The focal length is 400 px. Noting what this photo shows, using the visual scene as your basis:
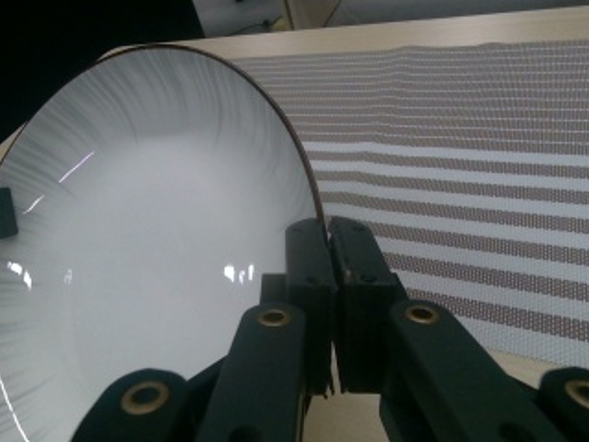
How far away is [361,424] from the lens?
197mm

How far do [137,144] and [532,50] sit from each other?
0.354 meters

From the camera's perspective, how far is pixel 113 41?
1.117 meters

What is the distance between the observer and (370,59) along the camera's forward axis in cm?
41.3

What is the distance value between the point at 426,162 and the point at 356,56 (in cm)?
18.4

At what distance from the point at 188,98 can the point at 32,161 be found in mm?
80

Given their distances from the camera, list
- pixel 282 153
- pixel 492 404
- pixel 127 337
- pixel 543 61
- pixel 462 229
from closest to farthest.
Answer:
pixel 492 404 → pixel 282 153 → pixel 127 337 → pixel 462 229 → pixel 543 61

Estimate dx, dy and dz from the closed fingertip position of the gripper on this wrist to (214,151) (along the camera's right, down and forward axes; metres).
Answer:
(-0.040, -0.038, 0.055)

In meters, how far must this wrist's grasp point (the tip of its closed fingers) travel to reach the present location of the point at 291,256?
0.025

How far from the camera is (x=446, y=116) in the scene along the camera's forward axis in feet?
1.076

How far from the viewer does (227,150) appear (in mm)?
165

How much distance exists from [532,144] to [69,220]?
0.978 feet

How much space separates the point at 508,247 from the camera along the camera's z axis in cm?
24.0

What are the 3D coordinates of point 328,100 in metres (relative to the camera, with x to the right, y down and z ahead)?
(0.032, -0.116, 0.384)

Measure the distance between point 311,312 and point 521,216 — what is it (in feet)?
0.732

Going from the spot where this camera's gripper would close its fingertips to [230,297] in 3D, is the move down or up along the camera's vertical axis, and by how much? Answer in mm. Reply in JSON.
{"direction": "down", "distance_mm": 22}

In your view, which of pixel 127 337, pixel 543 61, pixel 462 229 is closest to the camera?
pixel 127 337

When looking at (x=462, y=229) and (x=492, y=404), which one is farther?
(x=462, y=229)

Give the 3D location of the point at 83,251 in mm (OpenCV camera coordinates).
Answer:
(-98, 14, 184)

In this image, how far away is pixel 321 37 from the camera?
47.2 centimetres

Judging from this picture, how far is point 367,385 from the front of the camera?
3.09 inches

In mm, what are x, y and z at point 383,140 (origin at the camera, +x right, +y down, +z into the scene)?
(72, -65, 327)

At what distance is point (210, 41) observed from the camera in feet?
1.767

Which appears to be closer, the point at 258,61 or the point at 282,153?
the point at 282,153

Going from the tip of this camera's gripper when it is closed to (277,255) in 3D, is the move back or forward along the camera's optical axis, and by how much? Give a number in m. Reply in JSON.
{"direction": "forward", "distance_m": 0.037}

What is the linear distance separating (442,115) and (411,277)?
0.158 meters

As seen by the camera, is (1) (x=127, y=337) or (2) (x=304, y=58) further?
(2) (x=304, y=58)
